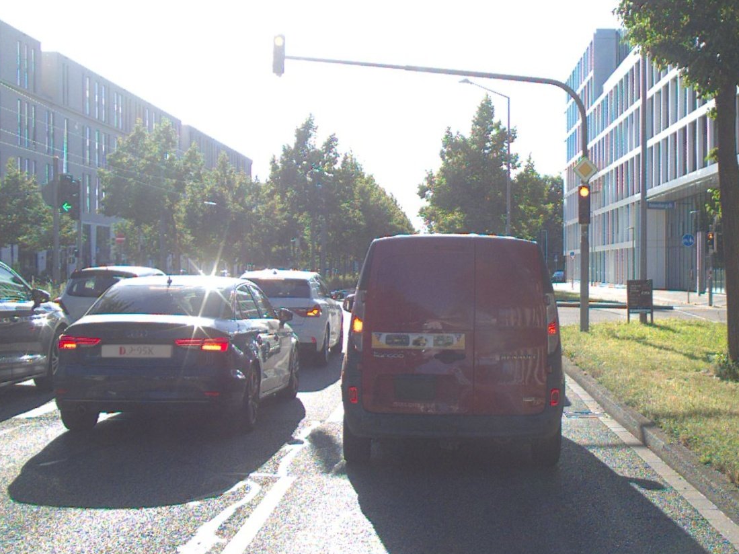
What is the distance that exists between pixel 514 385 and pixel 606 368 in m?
7.53

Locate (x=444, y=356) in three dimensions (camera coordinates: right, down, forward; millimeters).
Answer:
(565, 574, 8187)

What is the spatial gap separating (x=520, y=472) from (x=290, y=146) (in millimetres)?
63120

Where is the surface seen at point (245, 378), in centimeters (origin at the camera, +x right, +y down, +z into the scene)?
(-110, 87, 989)

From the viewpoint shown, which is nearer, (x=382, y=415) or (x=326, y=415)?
(x=382, y=415)

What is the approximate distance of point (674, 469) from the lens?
27.7ft

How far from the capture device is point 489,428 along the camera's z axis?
8.11 metres

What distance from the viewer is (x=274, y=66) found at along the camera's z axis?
24.1 m

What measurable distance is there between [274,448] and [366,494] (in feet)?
5.84

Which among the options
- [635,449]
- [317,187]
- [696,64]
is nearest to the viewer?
[635,449]

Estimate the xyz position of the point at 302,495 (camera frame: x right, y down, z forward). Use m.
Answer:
(-0.45, 1.42, 7.50)

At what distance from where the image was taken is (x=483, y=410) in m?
8.15

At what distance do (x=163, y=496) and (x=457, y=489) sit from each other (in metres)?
2.00

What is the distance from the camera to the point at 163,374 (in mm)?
9541

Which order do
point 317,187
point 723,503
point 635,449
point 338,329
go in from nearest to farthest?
1. point 723,503
2. point 635,449
3. point 338,329
4. point 317,187

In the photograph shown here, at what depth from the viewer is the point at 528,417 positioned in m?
8.16

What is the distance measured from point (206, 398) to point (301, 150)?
61.2 metres

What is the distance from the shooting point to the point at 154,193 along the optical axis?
69.9 meters

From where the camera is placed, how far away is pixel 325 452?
9.19 m

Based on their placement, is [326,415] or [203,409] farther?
[326,415]

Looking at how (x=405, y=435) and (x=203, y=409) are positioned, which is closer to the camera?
(x=405, y=435)

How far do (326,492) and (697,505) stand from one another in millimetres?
2527

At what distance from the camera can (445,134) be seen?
229 feet
